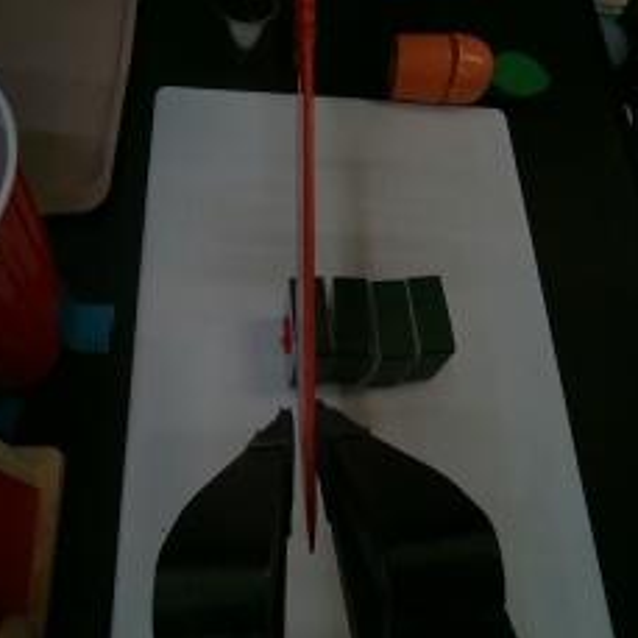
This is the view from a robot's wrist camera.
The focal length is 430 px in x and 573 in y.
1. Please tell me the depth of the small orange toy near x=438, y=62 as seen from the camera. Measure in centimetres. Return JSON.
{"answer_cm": 31.3}
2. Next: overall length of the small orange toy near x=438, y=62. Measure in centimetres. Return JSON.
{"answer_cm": 7.6}
